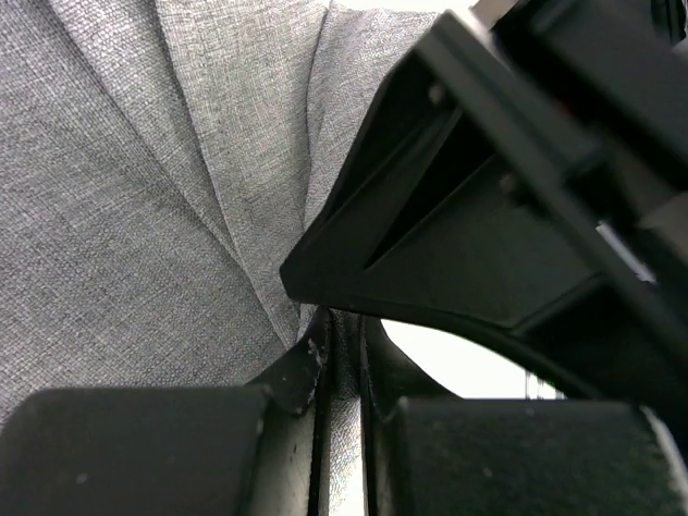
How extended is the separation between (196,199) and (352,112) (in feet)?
0.203

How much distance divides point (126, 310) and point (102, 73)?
0.067m

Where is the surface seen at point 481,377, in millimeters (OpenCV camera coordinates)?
(80, 70, 247)

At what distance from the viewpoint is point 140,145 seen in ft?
0.419

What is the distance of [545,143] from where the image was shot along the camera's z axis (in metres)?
0.073

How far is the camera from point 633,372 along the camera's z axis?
0.220 ft

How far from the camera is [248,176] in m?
0.151

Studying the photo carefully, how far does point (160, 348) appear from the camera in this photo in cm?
12.8

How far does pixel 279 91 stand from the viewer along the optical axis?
0.523 ft

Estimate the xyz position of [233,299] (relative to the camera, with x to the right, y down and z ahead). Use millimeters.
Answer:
(-37, 14, 144)

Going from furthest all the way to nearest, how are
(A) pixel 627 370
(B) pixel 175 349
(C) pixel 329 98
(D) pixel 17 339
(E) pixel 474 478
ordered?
1. (C) pixel 329 98
2. (B) pixel 175 349
3. (D) pixel 17 339
4. (A) pixel 627 370
5. (E) pixel 474 478

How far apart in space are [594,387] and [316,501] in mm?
51

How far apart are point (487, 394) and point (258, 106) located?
0.202 m

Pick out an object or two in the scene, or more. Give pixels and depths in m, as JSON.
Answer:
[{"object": "matte grey woven napkin", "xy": [126, 215], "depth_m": 0.126}]

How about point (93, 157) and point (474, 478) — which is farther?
point (93, 157)

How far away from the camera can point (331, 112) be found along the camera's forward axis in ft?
0.510

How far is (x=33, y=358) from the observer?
0.349 feet

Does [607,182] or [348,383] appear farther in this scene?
[348,383]
